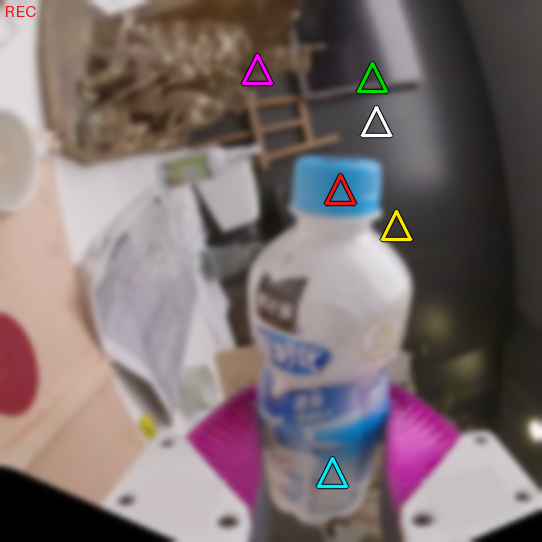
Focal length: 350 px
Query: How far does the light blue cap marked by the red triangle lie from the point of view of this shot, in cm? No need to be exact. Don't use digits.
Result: Nine centimetres
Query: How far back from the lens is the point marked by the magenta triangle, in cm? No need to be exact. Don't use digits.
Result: Sixty centimetres
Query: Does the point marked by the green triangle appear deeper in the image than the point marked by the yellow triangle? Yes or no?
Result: No
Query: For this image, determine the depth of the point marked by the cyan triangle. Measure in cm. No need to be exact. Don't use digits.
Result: Twelve centimetres
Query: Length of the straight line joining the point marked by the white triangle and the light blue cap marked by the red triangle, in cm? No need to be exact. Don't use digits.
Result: Two hundred forty-seven centimetres
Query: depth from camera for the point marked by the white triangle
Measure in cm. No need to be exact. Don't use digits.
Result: Two hundred twenty-two centimetres
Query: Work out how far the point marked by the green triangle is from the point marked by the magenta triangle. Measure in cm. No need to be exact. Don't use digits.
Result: One hundred eighty-seven centimetres
